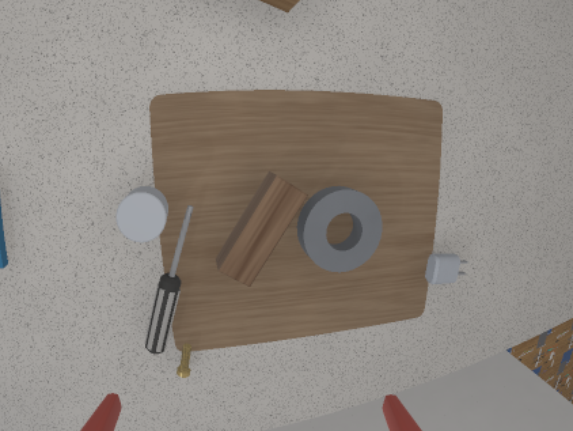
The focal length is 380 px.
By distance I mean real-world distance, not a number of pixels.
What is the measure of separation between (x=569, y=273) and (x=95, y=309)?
59.4 centimetres

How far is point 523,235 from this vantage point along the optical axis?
0.387 m

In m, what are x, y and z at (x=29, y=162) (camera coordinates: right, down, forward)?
(-0.199, -0.047, 0.244)

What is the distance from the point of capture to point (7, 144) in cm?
23.5

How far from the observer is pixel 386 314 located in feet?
1.168

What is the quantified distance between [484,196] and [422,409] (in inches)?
21.40

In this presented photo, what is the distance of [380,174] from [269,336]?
17.5cm

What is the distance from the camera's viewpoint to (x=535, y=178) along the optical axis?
0.373 metres

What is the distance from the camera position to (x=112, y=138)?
259 millimetres

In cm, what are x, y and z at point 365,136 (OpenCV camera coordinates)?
(6.7, -6.7, 30.8)

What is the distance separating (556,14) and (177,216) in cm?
48.7

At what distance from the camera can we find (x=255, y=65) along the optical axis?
27.4cm

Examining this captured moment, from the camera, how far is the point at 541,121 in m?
0.358

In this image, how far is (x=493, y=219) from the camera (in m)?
0.367
